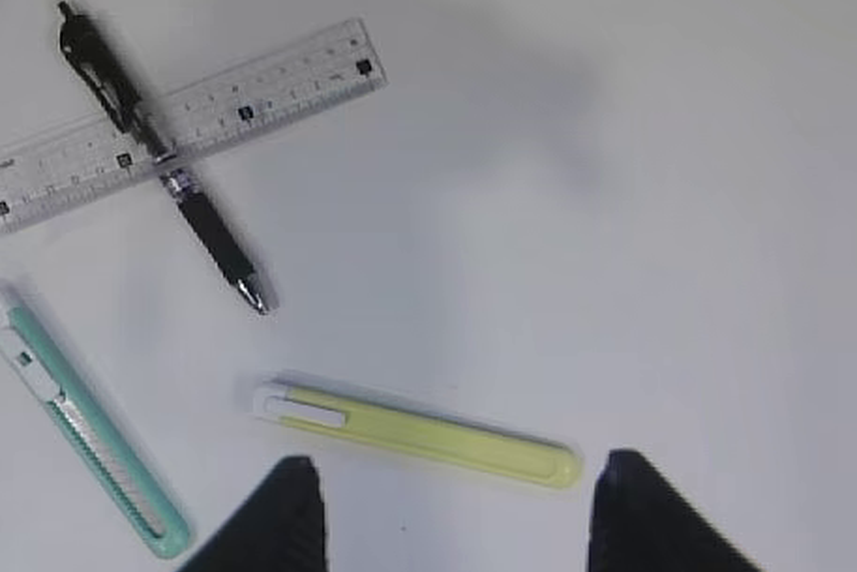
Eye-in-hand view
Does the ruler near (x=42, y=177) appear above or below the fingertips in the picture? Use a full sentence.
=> The ruler near (x=42, y=177) appears above the fingertips in the picture.
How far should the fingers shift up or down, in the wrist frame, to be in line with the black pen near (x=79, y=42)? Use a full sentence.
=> Measured in the wrist cam image, the black pen near (x=79, y=42)'s vertical distance from the end effector's aim line is 1.0cm up.
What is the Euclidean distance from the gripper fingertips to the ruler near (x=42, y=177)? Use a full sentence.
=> Distance from the claw tips to the ruler near (x=42, y=177) is estimated at 29.4cm.
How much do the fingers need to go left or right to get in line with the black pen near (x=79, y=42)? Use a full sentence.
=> I need to move sideways to line up with the black pen near (x=79, y=42), and the move is 14.0cm left.
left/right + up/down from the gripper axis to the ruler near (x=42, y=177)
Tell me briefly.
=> Move the gripper 15.4cm left and 3.6cm down.
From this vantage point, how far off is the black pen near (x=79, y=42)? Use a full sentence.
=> The camera is separated from the black pen near (x=79, y=42) by 36.3cm.
